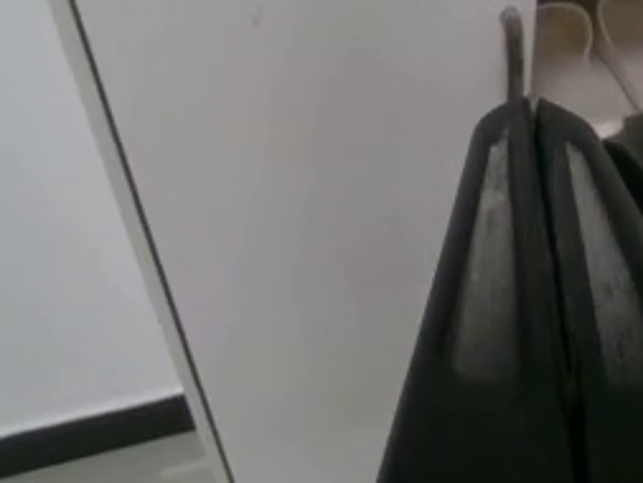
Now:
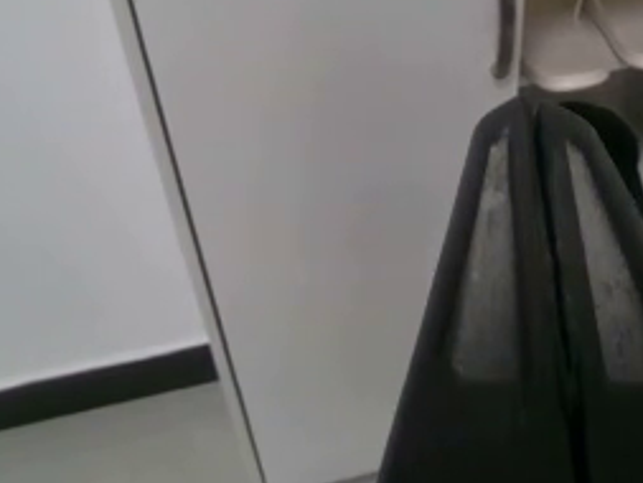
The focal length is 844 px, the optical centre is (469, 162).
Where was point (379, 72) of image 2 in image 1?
[374, 133]
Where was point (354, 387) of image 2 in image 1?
[350, 453]
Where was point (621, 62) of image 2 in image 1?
[635, 108]
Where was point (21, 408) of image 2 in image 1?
[1, 459]
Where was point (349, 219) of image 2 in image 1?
[342, 286]
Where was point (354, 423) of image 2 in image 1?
out of view
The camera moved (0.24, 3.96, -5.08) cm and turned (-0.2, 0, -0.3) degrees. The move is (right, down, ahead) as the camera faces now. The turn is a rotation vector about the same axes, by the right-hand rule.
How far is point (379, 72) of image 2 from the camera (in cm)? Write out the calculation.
In image 1: (374, 133)
Lens distortion: small
Corrected for the turn = (374, 133) rotated by (0.2, 0, 0.3) degrees = (374, 130)
Disparity in y = 130 − 72 = 58 px
Pixels from centre = 130 − 162 = -32 px
Depth = (focal length × move down − pixels from centre × move ahead) / disparity = (844 × 3.96 − (-32) × (-5.08)) / 58 = (3342.24 − 162.56) / 58 = 3179.68 / 58 = 54.8 cm
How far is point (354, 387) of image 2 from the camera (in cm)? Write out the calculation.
In image 1: (350, 453)
Lens distortion: small
Corrected for the turn = (350, 453) rotated by (0.2, 0, 0.3) degrees = (349, 449)
Disparity in y = 449 − 387 = 62 px
Pixels from centre = 449 − 162 = 287 px
Depth = (focal length × move down − pixels from centre × move ahead) / disparity = (844 × 3.96 − 287 × (-5.08)) / 62 = (3342.24 − (-1457.96)) / 62 = 4800.2 / 62 = 77.4 cm
